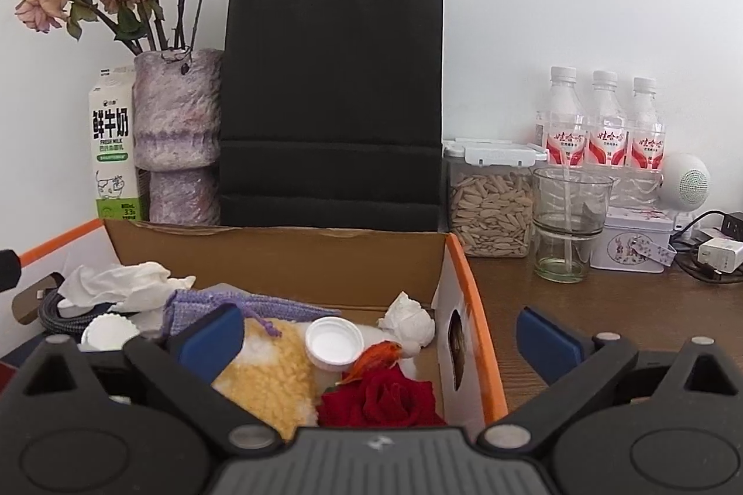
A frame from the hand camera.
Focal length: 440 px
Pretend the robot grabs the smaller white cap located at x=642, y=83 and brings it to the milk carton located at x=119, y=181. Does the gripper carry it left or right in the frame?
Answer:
left
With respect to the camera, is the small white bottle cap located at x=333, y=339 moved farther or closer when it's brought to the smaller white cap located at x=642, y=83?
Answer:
farther
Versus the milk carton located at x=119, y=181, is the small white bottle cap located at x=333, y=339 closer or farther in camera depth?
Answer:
closer
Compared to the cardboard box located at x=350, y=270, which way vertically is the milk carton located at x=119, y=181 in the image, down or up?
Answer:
up
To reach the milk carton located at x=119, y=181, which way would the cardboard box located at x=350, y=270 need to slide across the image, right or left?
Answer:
left
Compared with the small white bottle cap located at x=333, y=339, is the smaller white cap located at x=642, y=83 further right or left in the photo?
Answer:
right
